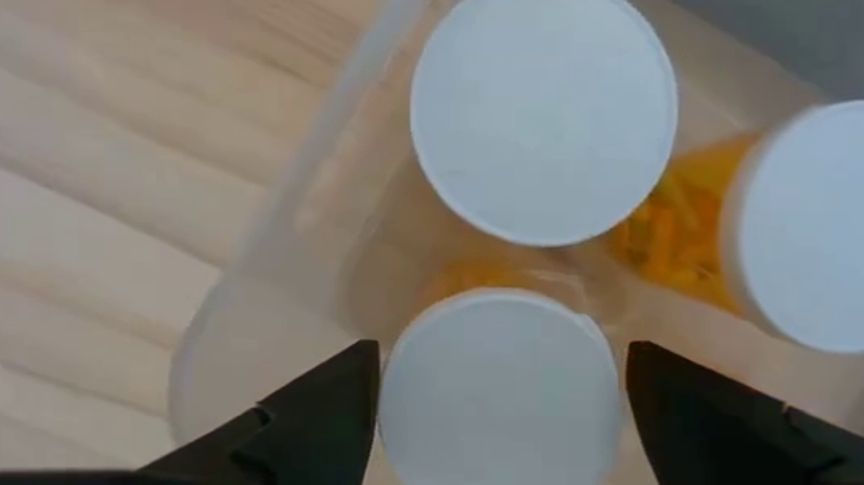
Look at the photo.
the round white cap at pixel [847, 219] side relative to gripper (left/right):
Right
